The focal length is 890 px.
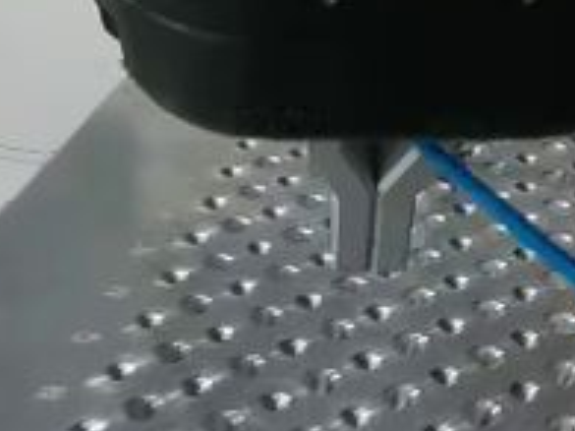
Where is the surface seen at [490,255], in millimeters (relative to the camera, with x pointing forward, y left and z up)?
(273, -62, -12)

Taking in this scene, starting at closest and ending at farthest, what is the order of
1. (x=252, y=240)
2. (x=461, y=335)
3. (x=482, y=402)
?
(x=482, y=402)
(x=461, y=335)
(x=252, y=240)

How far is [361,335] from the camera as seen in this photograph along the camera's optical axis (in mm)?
240

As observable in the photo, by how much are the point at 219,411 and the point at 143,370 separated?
0.078 feet

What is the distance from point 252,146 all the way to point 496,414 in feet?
0.47

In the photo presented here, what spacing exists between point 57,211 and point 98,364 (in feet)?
0.24

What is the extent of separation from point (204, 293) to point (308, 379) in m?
0.04

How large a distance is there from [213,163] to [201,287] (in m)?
0.07

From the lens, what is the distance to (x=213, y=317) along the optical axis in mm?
244

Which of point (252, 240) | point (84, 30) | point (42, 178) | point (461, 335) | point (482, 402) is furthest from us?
point (84, 30)

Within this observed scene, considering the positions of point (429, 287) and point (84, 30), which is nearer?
point (429, 287)

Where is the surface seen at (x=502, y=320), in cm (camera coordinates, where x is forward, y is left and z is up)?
(24.8, -6.0, -2.9)

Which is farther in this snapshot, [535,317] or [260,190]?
[260,190]

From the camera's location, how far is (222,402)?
21.8 cm

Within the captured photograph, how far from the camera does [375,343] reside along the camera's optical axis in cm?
23.8

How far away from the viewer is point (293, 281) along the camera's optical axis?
257mm

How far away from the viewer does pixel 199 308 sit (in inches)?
9.79

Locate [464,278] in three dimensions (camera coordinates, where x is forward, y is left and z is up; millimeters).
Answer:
(264, -52, -19)

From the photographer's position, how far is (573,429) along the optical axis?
0.21 meters

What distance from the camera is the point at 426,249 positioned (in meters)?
0.27

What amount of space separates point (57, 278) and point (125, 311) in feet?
0.08

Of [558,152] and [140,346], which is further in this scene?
[558,152]

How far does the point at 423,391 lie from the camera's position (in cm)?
22.4
